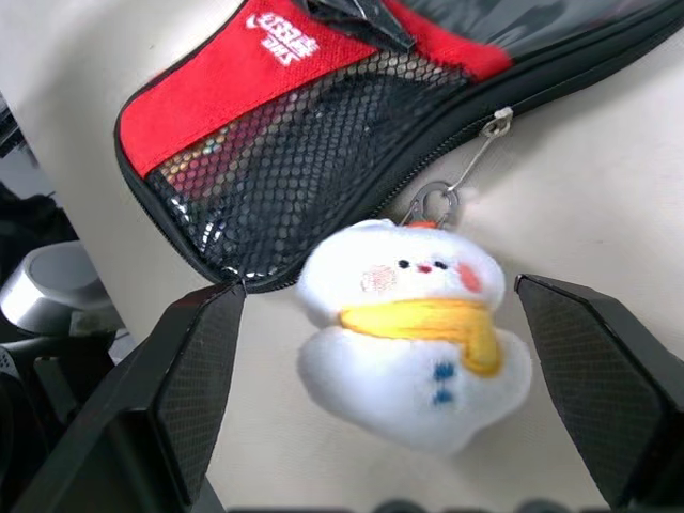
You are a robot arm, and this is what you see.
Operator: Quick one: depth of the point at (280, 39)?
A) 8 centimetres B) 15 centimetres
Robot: B) 15 centimetres
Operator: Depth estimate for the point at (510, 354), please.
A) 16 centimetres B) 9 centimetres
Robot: B) 9 centimetres
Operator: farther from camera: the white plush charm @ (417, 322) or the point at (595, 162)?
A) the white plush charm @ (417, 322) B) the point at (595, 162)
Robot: B) the point at (595, 162)
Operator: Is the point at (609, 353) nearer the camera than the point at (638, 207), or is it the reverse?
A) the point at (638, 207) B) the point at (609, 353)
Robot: B) the point at (609, 353)
